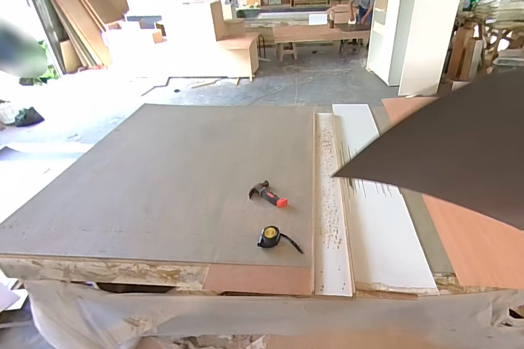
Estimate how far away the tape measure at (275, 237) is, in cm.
96.2
